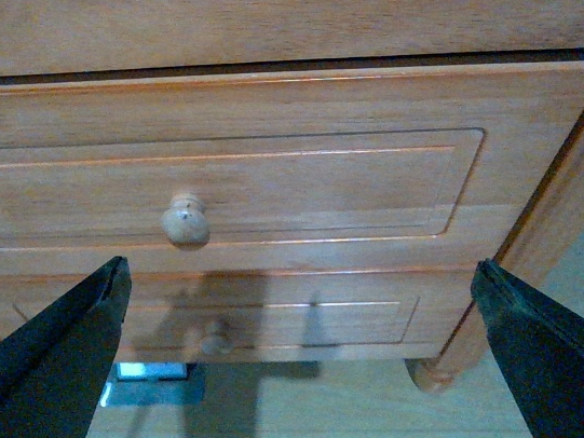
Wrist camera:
In this image, the drawer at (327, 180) sits on the gripper's right.
The depth of the drawer is 22.6 centimeters.
The side offset from the fingertips to the knob works out to 5.2 centimeters left.
The forward distance from the fingertips along the tool axis to the knob is 11.9 centimeters.
